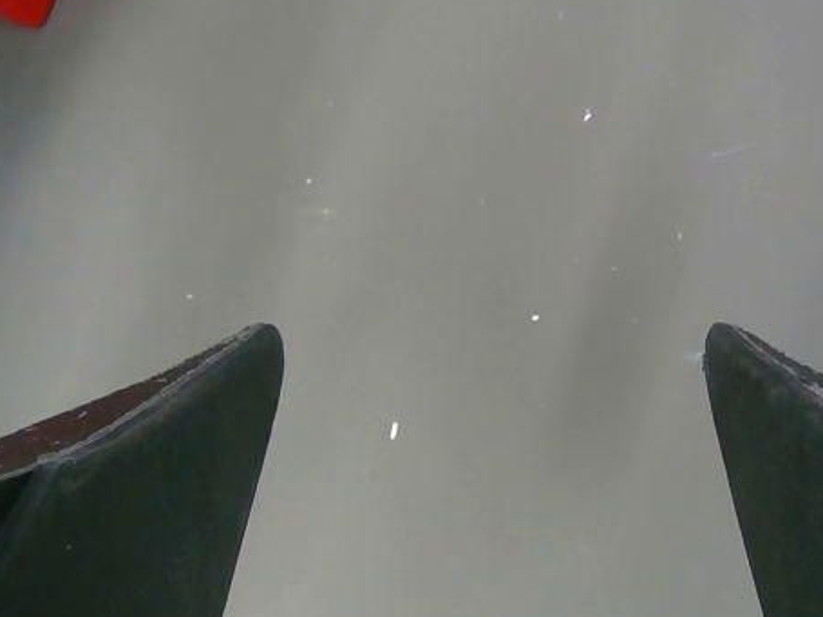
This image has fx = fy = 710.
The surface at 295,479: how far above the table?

0.000 m

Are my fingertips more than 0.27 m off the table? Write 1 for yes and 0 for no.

0

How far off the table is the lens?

0.342 m

